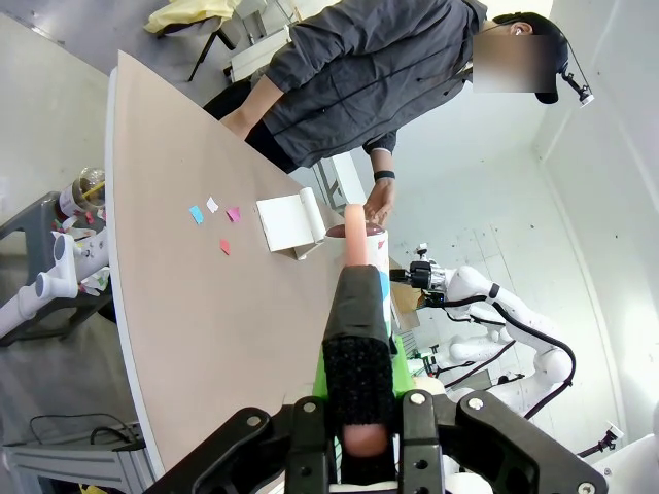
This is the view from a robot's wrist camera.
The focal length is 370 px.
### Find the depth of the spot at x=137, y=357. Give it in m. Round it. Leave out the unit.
0.31

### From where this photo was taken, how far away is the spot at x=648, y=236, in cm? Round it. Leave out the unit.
198

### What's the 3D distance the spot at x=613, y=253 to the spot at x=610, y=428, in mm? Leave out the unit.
2745

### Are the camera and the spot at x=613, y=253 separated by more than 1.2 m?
Yep.

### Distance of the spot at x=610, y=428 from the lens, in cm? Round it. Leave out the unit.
63

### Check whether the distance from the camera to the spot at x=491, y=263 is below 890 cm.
Yep.

